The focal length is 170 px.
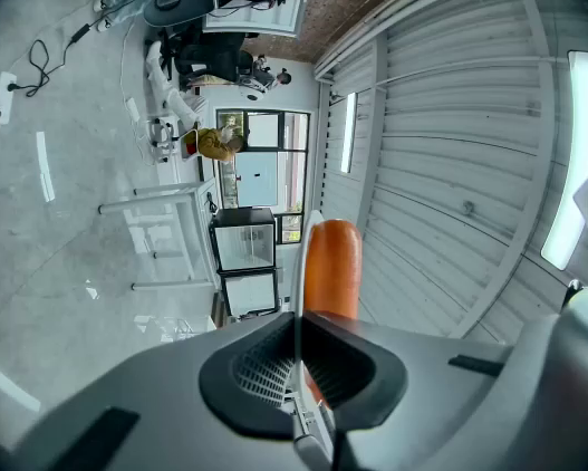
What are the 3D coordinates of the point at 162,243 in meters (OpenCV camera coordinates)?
(-1.347, 0.094, 1.476)

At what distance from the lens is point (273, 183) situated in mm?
3533

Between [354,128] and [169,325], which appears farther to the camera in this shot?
[354,128]

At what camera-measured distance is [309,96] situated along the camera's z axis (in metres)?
3.150

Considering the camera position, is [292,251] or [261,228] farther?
[292,251]

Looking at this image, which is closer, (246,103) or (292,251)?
(246,103)

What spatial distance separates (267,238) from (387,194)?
1.717 meters

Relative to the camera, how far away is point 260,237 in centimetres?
145.8

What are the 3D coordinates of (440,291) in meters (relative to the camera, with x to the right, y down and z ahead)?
(1.536, 0.606, 1.408)

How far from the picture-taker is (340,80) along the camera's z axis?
257.0 centimetres

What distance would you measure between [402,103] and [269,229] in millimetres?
2184

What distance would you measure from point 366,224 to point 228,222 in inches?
85.14

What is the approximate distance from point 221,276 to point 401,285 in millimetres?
2129

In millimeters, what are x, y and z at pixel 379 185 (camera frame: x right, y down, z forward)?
(1224, -704, 2193)

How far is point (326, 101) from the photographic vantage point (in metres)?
3.143

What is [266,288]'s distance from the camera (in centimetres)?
135.6

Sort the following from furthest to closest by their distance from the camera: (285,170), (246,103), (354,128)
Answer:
(285,170) → (246,103) → (354,128)

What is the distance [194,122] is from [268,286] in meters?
1.844

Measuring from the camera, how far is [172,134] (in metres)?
1.660

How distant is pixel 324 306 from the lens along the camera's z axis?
12.5 centimetres

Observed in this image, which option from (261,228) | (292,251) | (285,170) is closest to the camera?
(261,228)

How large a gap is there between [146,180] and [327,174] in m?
3.427

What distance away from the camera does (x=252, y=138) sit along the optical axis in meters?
3.569
